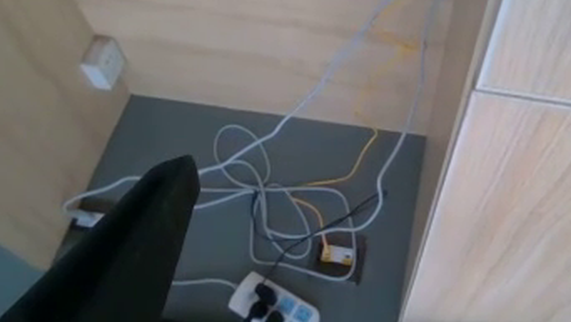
<question>Is the spot at pixel 99,191 nearer to the point the photo was taken from than the wooden drawers located at 558,219?</question>
<answer>no</answer>
<question>camera to the spot at pixel 281,171 distance pls
Measure in inches. No need to be exact.</question>
<answer>About 46 inches from the camera.</answer>
<question>How far does the camera sit from the spot at pixel 331,80 (inches)? No need to be exact.</question>
<answer>Around 44 inches.</answer>
<question>The spot at pixel 45,249 is how far from the camera (inches)? No need to be exact.</question>
<answer>It's roughly 44 inches from the lens.</answer>
<question>Say how far the spot at pixel 99,191 is from the spot at pixel 383,79. Measure in inches. No need to be exact.</question>
<answer>approx 24 inches</answer>
<question>How far into the scene is the spot at pixel 334,55, counting from the camera (inches)? No need to be exact.</question>
<answer>About 41 inches.</answer>
